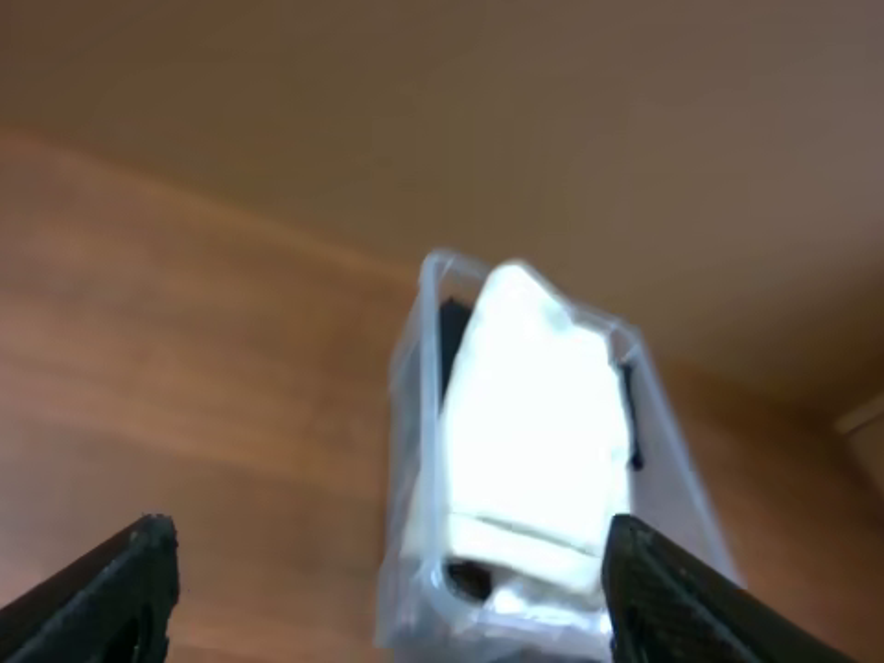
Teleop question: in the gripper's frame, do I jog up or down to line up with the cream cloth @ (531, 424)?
down

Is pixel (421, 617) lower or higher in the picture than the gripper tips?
Lower.

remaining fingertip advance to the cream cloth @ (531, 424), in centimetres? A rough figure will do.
35

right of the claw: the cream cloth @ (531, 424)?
Yes.

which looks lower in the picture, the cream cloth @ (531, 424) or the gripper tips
The gripper tips.

